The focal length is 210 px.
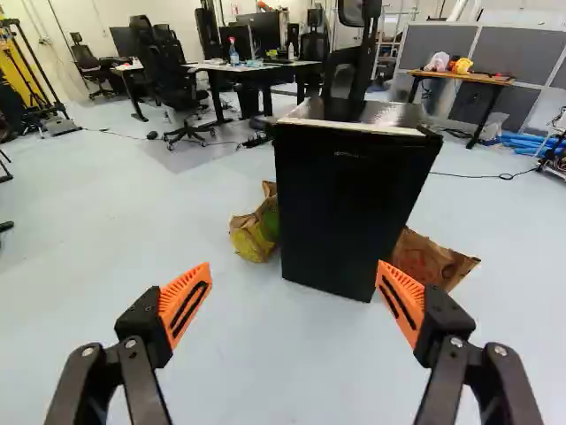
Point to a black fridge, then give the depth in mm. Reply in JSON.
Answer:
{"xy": [345, 217], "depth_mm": 760}

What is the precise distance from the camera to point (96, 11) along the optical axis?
4.194 metres

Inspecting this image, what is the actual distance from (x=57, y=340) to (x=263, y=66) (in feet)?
7.951

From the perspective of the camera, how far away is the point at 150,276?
1.177 meters

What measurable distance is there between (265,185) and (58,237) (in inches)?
59.41

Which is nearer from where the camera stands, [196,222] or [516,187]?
[196,222]

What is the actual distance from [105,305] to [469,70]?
402.3 centimetres

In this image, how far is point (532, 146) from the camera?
2.325 metres

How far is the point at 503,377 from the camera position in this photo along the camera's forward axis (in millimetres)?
86

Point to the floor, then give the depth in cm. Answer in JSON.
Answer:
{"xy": [283, 363], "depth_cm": 85.6}

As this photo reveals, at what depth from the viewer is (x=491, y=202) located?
1661 mm

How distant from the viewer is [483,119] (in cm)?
235.5

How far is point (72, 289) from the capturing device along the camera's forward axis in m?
1.118

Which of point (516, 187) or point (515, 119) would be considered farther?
point (515, 119)

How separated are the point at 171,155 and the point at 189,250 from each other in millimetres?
1677

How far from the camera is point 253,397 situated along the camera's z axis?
2.536 ft

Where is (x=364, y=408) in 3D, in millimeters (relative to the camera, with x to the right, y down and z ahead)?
(261, 671, 745)

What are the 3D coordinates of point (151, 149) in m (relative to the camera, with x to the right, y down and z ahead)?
(-1.757, -0.902, 2.626)

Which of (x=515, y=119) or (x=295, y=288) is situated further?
(x=515, y=119)
